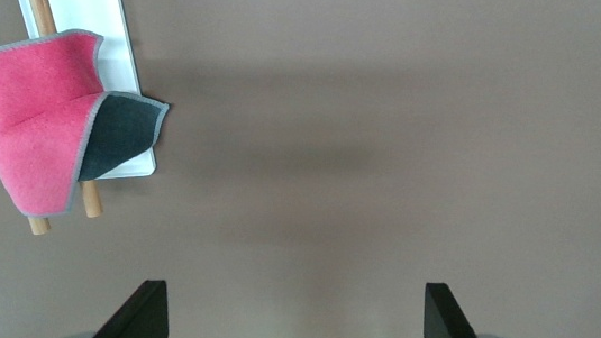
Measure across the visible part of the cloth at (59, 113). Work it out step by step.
Real size ≈ 14.6 cm
Opposite edges: (6, 45), (104, 172)
Size in pixels = √((104 − 6)² + (172 − 45)²) = 160 px
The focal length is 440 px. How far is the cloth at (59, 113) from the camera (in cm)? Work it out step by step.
Depth = focal length × real size ÷ size in pixels = 440 × 14.6 ÷ 160 = 40.1 cm
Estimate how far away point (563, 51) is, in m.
0.508
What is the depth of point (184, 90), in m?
0.515
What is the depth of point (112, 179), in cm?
55.1
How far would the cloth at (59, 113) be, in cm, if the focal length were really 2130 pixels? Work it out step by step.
Depth = focal length × real size ÷ size in pixels = 2130 × 14.6 ÷ 160 = 194.4 cm
